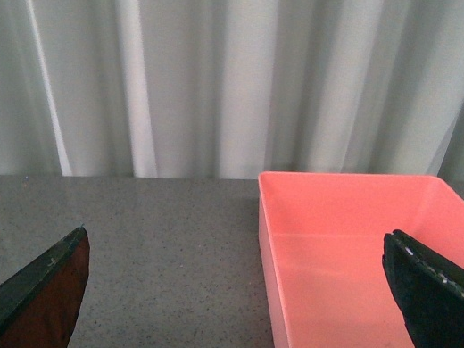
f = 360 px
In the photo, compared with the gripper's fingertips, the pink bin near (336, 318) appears lower.
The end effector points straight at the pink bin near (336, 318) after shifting 0.15 m to the right and 0.29 m down.
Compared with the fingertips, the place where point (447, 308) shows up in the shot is lower.
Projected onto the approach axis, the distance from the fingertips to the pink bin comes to 0.19 m.
